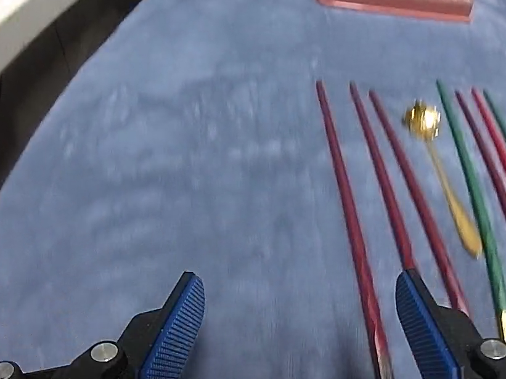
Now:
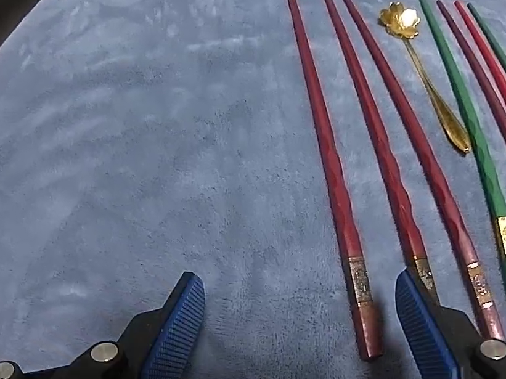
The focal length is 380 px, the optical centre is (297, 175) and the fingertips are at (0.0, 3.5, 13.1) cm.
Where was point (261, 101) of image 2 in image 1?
[301, 212]
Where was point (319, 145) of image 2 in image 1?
[352, 254]
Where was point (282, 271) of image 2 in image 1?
[323, 366]
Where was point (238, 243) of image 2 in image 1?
[287, 345]
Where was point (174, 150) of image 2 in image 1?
[227, 260]
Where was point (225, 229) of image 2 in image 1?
[276, 333]
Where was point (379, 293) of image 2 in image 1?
out of view
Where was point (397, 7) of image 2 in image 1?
[419, 107]
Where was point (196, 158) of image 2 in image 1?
[247, 268]
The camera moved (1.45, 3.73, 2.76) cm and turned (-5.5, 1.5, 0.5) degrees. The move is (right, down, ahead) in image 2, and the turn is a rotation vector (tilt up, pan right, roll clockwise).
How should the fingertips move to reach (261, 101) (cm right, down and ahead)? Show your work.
Match in image 1: (301, 212)
Lens distortion: small
Without the rotation = (301, 212) rotated by (5.5, -1.5, -0.5) degrees = (291, 175)
Shift in y = 175 − 101 = 74 px
Pixels from centre = 175 − 175 = 0 px
Depth = (focal length × move down − pixels from centre × move ahead) ÷ shift = (380 × 3.73 − 0 × 2.76) ÷ 74 = (1417.4 − 0) ÷ 74 = 1417.4 ÷ 74 = 19.2 cm
Right of the camera = (x − centre x) × depth ÷ focal length = (261 − 297) × 19.2 ÷ 380 = -1.8 cm
Down from the camera = (y − centre y) × depth ÷ focal length = (101 − 175) × 19.2 ÷ 380 = -3.7 cm
Offset = (right, down, depth) − fingertips = (-1.8, -3.7, 19.2) − (0.0, 3.5, 13.1) = (-1.8, -7.2, 6.1) cm
Would the fingertips close on that exact spot? no
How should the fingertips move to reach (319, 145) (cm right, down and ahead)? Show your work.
Match in image 1: (352, 254)
Lens distortion: small
Without the rotation = (352, 254) rotated by (5.5, -1.5, -0.5) degrees = (342, 216)
Shift in y = 216 − 145 = 71 px
Pixels from centre = 216 − 175 = 41 px
Depth = (focal length × move down − pixels from centre × move ahead) ÷ shift = (380 × 3.73 − 41 × 2.76) ÷ 71 = (1417.4 − 113.16) ÷ 71 = 1304.24 ÷ 71 = 18.4 cm
Right of the camera = (x − centre x) × depth ÷ focal length = (319 − 297) × 18.4 ÷ 380 = 1.1 cm
Down from the camera = (y − centre y) × depth ÷ focal length = (145 − 175) × 18.4 ÷ 380 = -1.5 cm
Offset = (right, down, depth) − fingertips = (1.1, -1.5, 18.4) − (0.0, 3.5, 13.1) = (1.1, -5.0, 5.3) cm
Would the fingertips close on that exact spot? no
